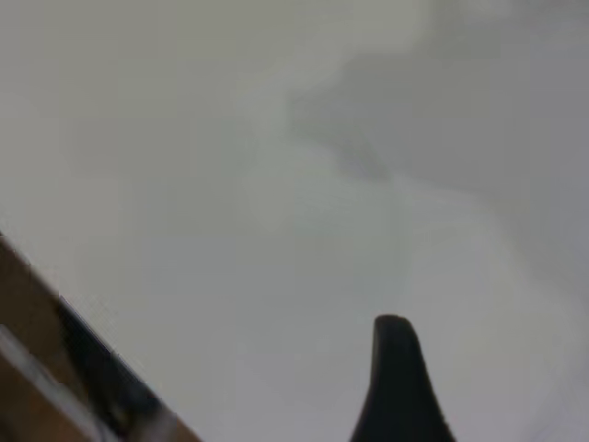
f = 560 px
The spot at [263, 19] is 0 cm above the table.
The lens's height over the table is 25 cm.
